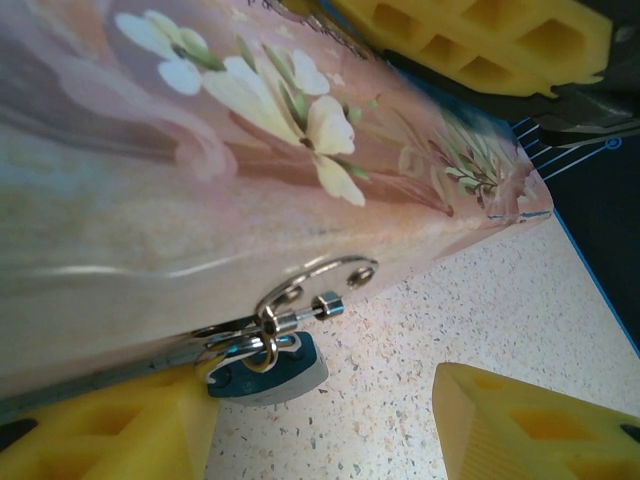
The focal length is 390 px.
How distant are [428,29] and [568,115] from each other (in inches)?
1.51

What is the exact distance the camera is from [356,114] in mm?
69

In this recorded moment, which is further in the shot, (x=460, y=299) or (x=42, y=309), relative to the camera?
(x=460, y=299)

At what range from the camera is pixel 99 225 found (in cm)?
3.3

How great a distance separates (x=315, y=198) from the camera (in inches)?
2.05

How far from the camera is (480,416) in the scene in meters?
0.068

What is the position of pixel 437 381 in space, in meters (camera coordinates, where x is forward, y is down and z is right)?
(0.090, 0.033, 0.027)

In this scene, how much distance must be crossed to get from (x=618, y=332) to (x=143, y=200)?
21.85 inches

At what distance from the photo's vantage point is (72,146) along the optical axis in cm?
3.4

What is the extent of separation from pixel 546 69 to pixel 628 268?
1.885ft

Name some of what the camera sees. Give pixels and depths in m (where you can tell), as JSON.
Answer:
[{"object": "wire clasp", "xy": [320, 275]}, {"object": "padlock", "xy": [272, 375]}, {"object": "speckled bench", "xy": [450, 310], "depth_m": 0.226}]

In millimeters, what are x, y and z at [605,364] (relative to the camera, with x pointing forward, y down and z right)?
(363, 118, 269)

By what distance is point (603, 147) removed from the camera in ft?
1.695

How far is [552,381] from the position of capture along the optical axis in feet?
0.890

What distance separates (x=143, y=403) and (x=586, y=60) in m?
0.097

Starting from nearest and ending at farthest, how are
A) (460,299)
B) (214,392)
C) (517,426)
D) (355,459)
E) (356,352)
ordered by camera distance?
1. (517,426)
2. (214,392)
3. (355,459)
4. (356,352)
5. (460,299)

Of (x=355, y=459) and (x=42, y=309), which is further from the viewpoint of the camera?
(x=355, y=459)

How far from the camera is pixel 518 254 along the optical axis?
343 millimetres
